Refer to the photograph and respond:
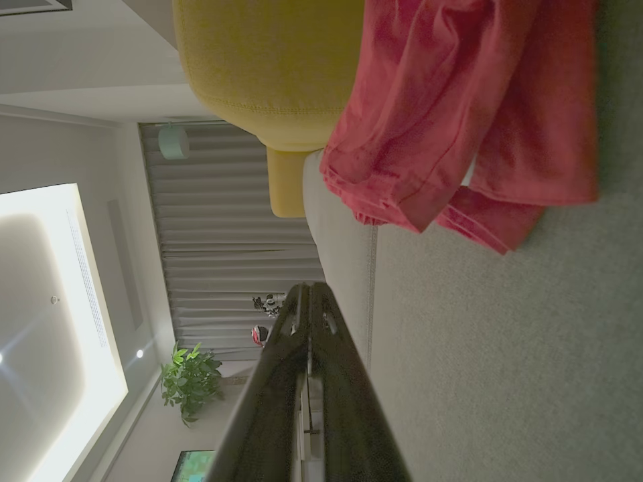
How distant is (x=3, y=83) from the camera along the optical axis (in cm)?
166.0

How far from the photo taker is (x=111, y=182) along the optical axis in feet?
11.450

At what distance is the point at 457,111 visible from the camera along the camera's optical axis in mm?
139

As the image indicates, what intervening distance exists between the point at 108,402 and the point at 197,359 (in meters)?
0.936

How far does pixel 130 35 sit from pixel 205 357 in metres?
3.026

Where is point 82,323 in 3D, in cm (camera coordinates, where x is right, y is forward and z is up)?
(-212.5, 276.7, -73.2)

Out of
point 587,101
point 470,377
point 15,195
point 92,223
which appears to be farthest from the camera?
point 92,223

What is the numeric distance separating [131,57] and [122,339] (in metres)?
3.016

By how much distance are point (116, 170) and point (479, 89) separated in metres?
4.224

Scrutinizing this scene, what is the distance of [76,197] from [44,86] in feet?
4.390

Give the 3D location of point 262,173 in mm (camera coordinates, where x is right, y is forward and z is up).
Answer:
(-678, 3810, 762)

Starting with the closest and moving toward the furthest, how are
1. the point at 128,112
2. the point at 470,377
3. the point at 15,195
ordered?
the point at 470,377, the point at 15,195, the point at 128,112

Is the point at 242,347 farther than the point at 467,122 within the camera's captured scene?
Yes

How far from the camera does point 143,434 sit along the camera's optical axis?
3.171 m

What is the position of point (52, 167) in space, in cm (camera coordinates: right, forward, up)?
(-219.8, 261.1, 60.4)

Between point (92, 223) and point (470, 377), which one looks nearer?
point (470, 377)

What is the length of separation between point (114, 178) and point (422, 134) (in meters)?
4.149

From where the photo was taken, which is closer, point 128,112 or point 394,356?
point 394,356

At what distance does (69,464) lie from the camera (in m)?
2.421

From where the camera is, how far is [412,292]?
29.8 centimetres

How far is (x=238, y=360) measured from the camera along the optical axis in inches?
171.17

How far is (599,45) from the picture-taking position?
126 mm

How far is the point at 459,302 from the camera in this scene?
220 mm
